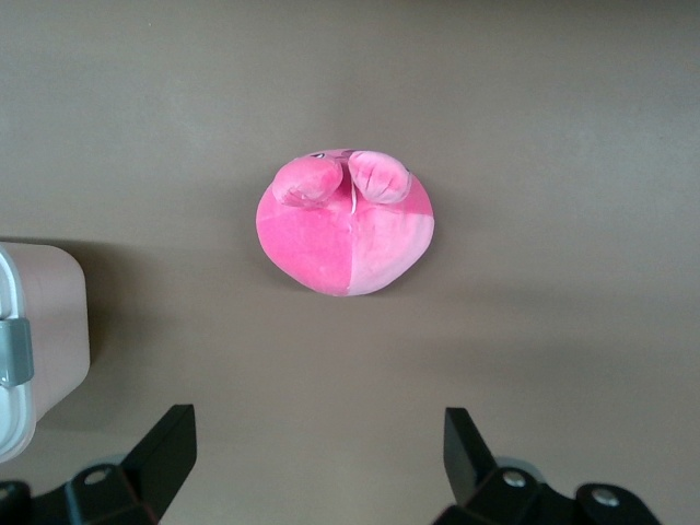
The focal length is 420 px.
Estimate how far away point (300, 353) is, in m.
0.552
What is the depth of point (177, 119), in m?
0.506
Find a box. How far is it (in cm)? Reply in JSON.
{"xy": [45, 347], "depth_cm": 44.9}
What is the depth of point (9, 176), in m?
0.525
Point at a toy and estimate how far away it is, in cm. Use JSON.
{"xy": [346, 221], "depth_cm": 37.1}
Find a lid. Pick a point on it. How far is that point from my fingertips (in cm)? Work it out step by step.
Where the fingertips would meet: pixel (324, 418), depth ≈ 16.4 cm
Lid: pixel (18, 415), depth ≈ 41.8 cm
Forward = object depth − fingertip depth = 41.8 − 16.4 = 25.4 cm
Right of the fingertips ≈ -32.3 cm
Down from the fingertips ≈ 9.1 cm
Distance = √(forward² + right² + down²) = √(25.4² + (-32.3)² + 9.1²) = 42.1 cm
